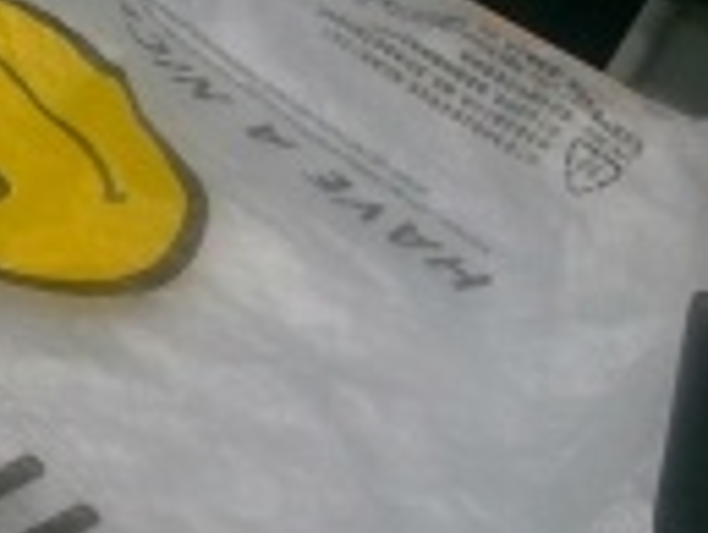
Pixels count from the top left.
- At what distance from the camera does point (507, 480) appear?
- That's 27.7 cm.
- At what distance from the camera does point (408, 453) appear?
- That's 27.2 cm.
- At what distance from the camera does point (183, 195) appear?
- That's 31.0 cm.
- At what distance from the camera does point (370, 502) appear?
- That's 25.4 cm.
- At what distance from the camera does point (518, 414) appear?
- That's 29.8 cm.
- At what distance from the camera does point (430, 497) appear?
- That's 26.2 cm.
